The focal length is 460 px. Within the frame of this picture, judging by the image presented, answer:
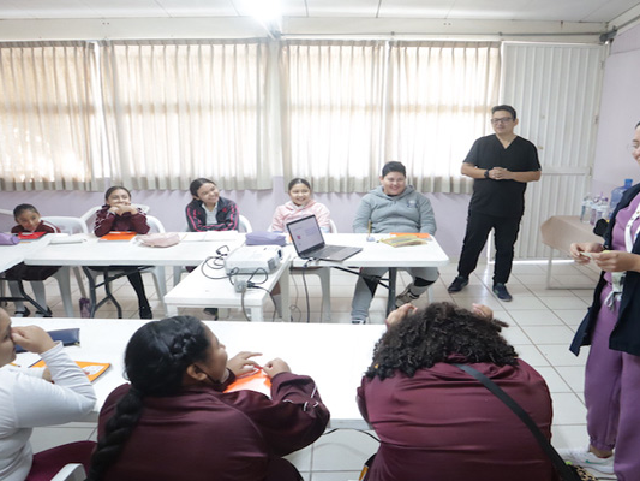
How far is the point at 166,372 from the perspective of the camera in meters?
1.04

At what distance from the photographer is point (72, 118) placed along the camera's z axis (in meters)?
4.91

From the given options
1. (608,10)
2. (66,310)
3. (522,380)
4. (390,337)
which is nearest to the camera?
(522,380)

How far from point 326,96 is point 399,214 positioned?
1734 mm

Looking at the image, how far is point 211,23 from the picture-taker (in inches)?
183

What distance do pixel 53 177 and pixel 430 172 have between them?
4.02 meters

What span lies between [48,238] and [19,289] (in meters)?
0.45

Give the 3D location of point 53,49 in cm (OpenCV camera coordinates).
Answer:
(-266, -191, 478)

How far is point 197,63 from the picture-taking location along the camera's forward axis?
470cm

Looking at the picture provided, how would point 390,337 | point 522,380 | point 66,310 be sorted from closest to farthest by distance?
point 522,380 → point 390,337 → point 66,310

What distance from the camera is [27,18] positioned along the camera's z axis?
477cm

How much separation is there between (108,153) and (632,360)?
502 cm

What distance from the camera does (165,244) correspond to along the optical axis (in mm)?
3209

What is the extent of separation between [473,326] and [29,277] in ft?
10.7

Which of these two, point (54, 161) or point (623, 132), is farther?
point (54, 161)

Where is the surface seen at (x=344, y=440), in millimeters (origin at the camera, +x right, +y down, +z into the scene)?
(121, 973, 2214)

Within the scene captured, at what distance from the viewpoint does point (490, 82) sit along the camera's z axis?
4.49 metres

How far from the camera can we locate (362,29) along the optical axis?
4571 millimetres

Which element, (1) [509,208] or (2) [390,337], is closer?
(2) [390,337]

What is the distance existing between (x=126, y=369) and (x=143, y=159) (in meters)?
4.34

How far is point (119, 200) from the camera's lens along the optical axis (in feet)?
12.1

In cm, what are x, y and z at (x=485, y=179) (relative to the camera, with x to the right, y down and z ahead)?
(145, -53, 387)

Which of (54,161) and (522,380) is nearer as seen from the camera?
(522,380)
